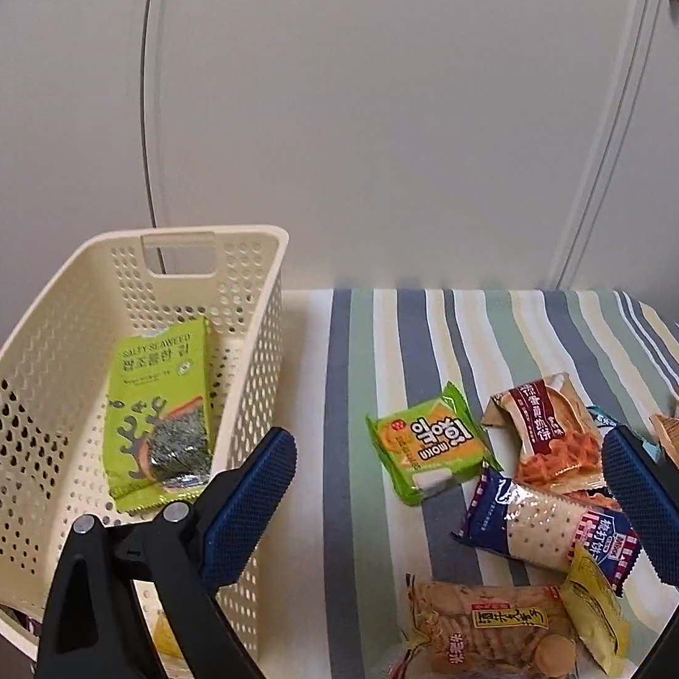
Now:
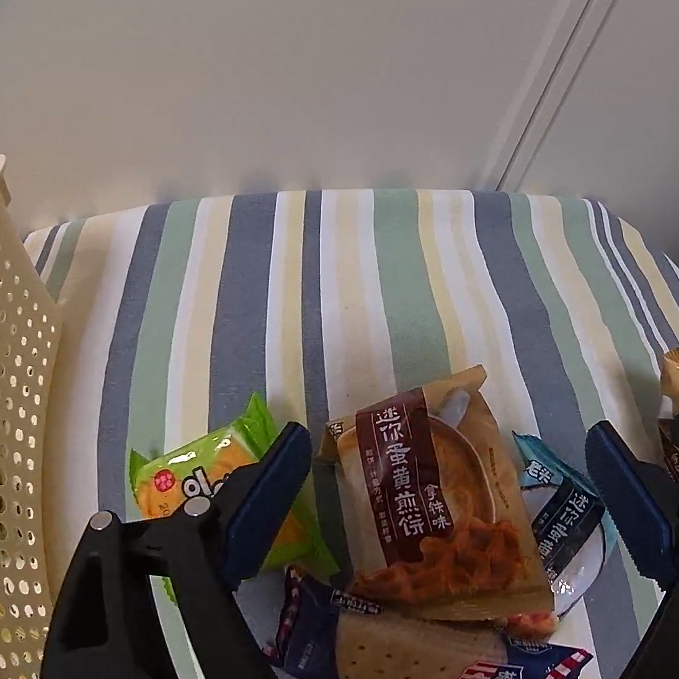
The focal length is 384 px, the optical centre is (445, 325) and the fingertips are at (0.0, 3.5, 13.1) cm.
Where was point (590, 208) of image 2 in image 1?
[618, 296]
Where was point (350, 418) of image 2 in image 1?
[505, 392]
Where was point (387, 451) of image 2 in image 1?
[529, 399]
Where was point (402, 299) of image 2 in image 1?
[511, 350]
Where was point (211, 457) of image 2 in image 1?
[428, 412]
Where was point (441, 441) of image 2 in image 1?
[553, 397]
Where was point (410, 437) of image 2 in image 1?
[539, 394]
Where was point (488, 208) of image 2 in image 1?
[553, 300]
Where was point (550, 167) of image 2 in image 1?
[588, 271]
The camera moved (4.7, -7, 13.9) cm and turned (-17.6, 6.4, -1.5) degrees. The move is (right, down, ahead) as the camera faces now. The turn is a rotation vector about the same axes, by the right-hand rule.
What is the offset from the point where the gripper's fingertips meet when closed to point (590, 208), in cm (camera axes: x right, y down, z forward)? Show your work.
In image 1: (618, 296)
Lens distortion: too large to triangulate
Depth by eye: about 31.5 cm
Right of the camera: about 13.0 cm
Down from the camera: about -10.4 cm
From the fingertips = (right, down, depth) - fingertips = (13.0, -10.4, 31.5) - (0.0, 3.5, 13.1) = (13.0, -13.9, 18.4) cm
If I closed now, would that point be between the fingertips? no
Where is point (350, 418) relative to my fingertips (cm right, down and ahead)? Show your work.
In image 1: (505, 392)
Lens distortion: small
Without the rotation = (505, 392) rotated by (17.6, -6.4, 1.5) degrees = (461, 274)
Shift in y = 274 - 418 = -144 px
Pixels from centre = 274 - 325 = -51 px
Depth = (focal length * move down - pixels from centre * move ahead) / shift = (384 * (-7) - (-51) * 13.9) / (-144) = (-2688 - (-708.9)) / (-144) = -1979.1 / (-144) = 13.7 cm
Right of the camera: about -3.6 cm
Down from the camera: about 3.5 cm
From the fingertips = (right, down, depth) - fingertips = (-3.6, 3.5, 13.7) - (0.0, 3.5, 13.1) = (-3.6, 0.0, 0.6) cm
If I closed now, would that point be between the fingertips? maybe
